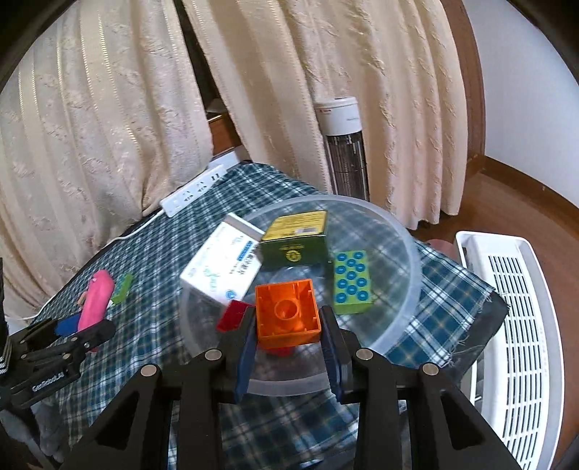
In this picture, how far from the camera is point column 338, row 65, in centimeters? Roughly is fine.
55 centimeters.
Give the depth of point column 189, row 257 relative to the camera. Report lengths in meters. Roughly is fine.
0.31 meters.
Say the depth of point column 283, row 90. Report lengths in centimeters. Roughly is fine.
42 centimeters.
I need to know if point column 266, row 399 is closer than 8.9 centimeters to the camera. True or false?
False.
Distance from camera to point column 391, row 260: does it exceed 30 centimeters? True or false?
False.
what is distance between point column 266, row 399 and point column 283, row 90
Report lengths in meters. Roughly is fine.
0.57 meters.
